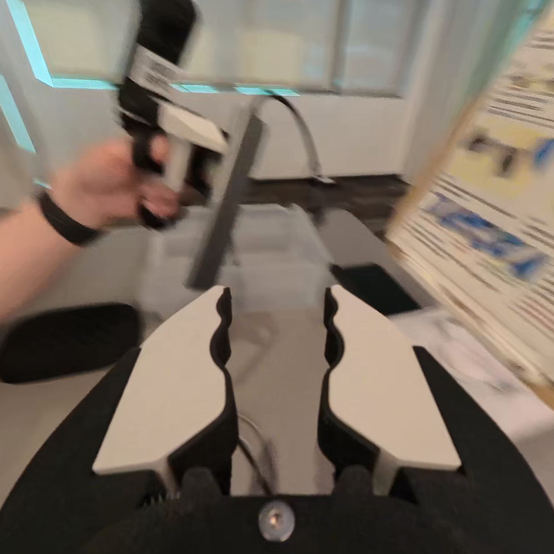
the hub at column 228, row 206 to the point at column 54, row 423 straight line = 35 centimeters
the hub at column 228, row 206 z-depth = 23 centimeters
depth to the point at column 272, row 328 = 50 centimeters
